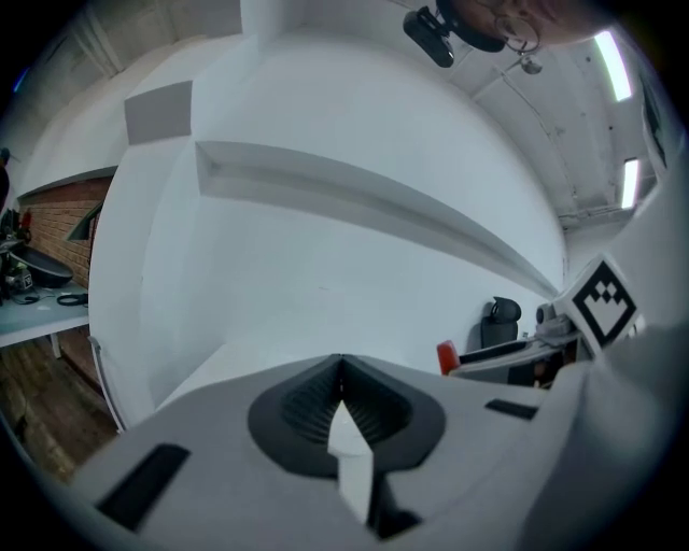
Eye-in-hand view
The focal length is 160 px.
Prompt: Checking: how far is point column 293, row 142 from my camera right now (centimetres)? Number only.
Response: 42.5

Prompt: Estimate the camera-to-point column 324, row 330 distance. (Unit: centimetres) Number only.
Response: 60.6

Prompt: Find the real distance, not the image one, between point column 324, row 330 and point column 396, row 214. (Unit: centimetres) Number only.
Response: 58.4

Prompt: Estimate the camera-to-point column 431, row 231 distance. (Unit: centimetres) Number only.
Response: 73.7

